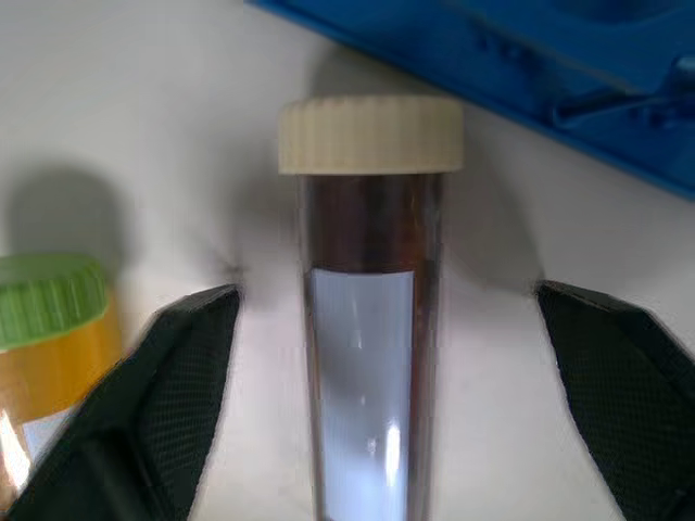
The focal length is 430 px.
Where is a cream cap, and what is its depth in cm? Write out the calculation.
Location: (361, 135)
Edges: (279, 135), (463, 135)
Size in pixels = 463 - 279 = 184 px
Actual size: about 3.4 cm
Depth = focal length * actual size / size in pixels = 430 * 3.4 / 184 = 7.9 cm
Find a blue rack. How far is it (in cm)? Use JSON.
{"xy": [491, 54], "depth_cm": 8.7}
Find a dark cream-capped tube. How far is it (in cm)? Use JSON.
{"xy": [370, 157], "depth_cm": 7.3}
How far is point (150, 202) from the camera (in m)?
0.106
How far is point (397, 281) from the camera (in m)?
0.083
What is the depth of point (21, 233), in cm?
10.8
